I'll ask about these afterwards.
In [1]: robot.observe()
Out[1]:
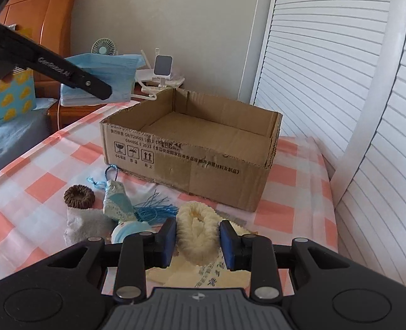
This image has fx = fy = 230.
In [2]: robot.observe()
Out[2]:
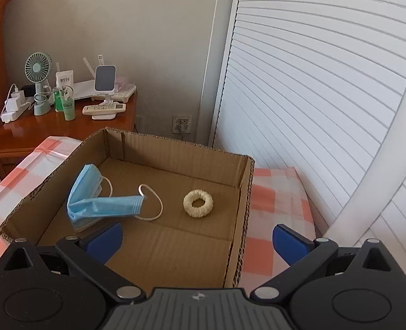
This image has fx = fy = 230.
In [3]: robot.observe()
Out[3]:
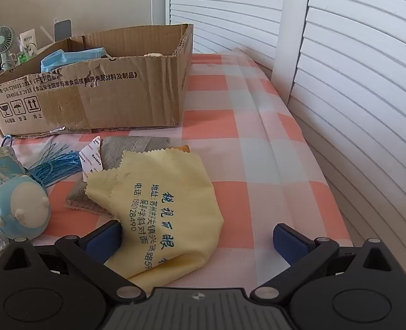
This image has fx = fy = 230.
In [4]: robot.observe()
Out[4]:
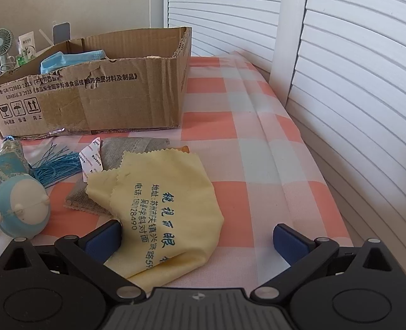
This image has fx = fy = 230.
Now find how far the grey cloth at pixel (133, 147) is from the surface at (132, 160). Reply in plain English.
The actual distance between the surface at (132, 160) and the grey cloth at pixel (133, 147) is close to 23 mm.
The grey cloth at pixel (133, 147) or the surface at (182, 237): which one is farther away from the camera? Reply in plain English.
In this photo, of the grey cloth at pixel (133, 147) and the surface at (182, 237), the more distant one is the grey cloth at pixel (133, 147).
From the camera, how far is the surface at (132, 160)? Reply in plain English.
Along the camera's viewing axis, the surface at (132, 160) is 178 mm out.
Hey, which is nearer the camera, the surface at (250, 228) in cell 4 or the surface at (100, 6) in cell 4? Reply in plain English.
In the comparison between the surface at (250, 228) in cell 4 and the surface at (100, 6) in cell 4, the closer to the camera is the surface at (250, 228) in cell 4.
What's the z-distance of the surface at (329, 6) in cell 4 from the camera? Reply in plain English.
The surface at (329, 6) in cell 4 has a depth from the camera of 220 mm.
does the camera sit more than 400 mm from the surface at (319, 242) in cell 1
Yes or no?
no
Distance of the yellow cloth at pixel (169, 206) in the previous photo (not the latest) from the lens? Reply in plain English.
The yellow cloth at pixel (169, 206) in the previous photo (not the latest) has a depth from the camera of 141 mm.
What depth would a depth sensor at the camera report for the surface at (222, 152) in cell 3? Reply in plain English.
The depth at the surface at (222, 152) in cell 3 is 210 mm.
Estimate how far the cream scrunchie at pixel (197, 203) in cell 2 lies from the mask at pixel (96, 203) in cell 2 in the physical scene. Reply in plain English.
Between the mask at pixel (96, 203) in cell 2 and the cream scrunchie at pixel (197, 203) in cell 2, the distance is 149 mm.
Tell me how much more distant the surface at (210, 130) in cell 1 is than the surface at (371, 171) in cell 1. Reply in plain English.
The offset in depth of the surface at (210, 130) in cell 1 relative to the surface at (371, 171) in cell 1 is 178 mm.
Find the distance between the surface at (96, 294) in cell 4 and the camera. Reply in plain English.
The estimated depth of the surface at (96, 294) in cell 4 from the camera is 52 mm.
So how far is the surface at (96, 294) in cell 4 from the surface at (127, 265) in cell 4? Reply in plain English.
The Euclidean distance from the surface at (96, 294) in cell 4 to the surface at (127, 265) in cell 4 measures 78 mm.
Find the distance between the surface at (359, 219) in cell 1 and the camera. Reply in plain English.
The surface at (359, 219) in cell 1 has a depth from the camera of 338 mm.
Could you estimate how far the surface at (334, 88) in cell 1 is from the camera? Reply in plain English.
Seen from the camera, the surface at (334, 88) in cell 1 lies at a depth of 481 mm.
